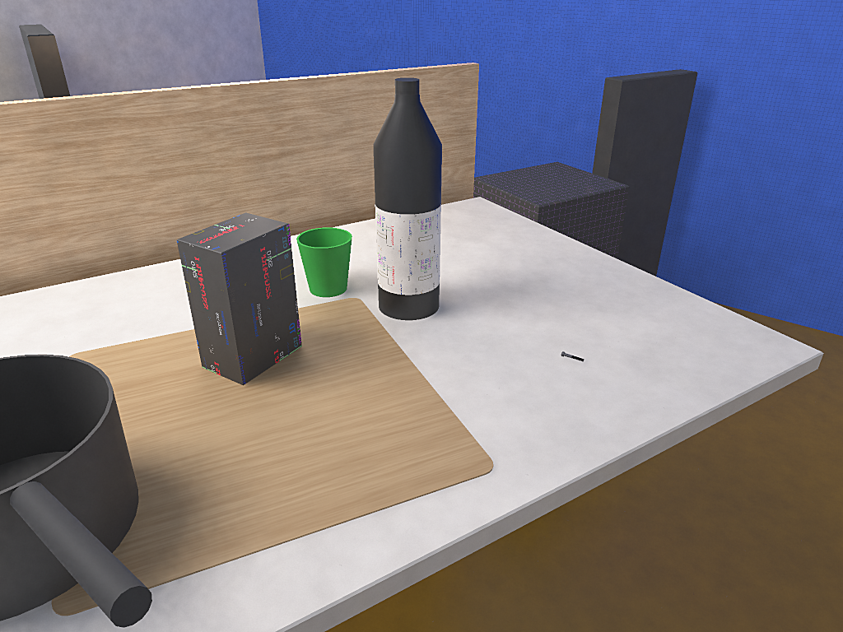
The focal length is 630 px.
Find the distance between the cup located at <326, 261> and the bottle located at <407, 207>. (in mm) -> 167
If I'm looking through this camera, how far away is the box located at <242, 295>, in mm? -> 693
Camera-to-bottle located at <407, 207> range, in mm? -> 794
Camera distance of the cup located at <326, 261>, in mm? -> 896
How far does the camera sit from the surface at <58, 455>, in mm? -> 622
